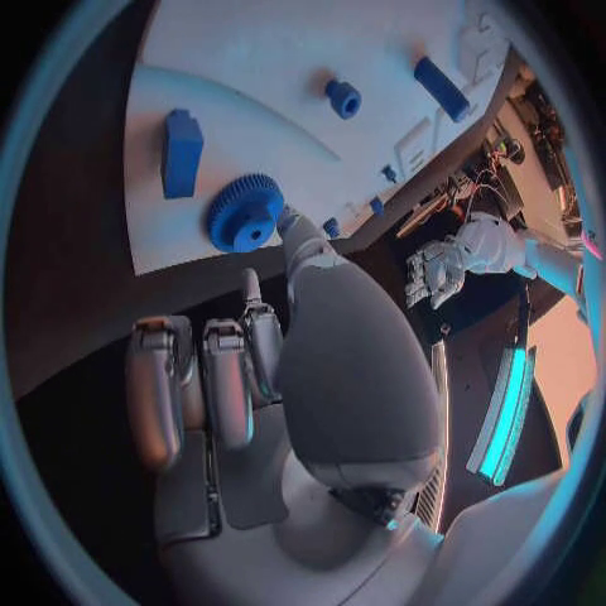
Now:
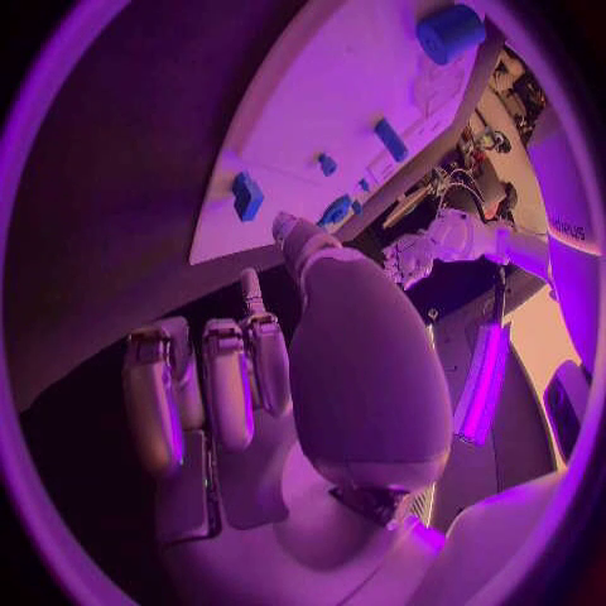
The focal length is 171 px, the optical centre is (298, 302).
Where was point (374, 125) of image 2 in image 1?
[414, 64]
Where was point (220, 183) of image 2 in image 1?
[139, 137]
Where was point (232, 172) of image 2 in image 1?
[159, 111]
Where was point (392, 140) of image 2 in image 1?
[443, 87]
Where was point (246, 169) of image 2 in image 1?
[187, 106]
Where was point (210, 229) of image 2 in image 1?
[149, 221]
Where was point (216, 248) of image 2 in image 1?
[172, 251]
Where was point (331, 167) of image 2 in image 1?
[349, 100]
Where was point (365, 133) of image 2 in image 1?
[402, 72]
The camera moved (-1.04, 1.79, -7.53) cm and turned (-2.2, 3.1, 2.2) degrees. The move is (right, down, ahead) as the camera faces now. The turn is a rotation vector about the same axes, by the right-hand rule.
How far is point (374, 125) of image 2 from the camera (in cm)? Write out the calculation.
In image 1: (414, 64)
Lens distortion: too large to triangulate
Estimated depth ~ 12.1 cm
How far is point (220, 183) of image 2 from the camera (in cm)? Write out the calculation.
In image 1: (139, 137)
Lens distortion: too large to triangulate
Estimated depth ~ 10.8 cm
